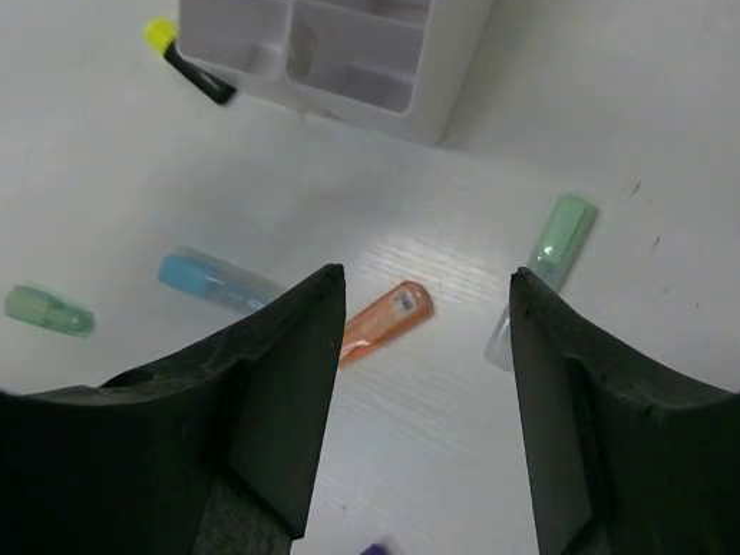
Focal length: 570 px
The TCP must translate sideways to align with the bins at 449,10, by 0.2 inches to the right.
The gap from the gripper tips to the orange marker at 385,319 is around 9.3 inches.
Relative to the jaws, the side-to-side position of the pale green marker at 552,254 is 2.8 inches to the right.
The along-axis distance from the fingertips to the pale green marker at 552,254 works out to 5.0 inches.
The bins have a depth from the camera of 13.2 inches.
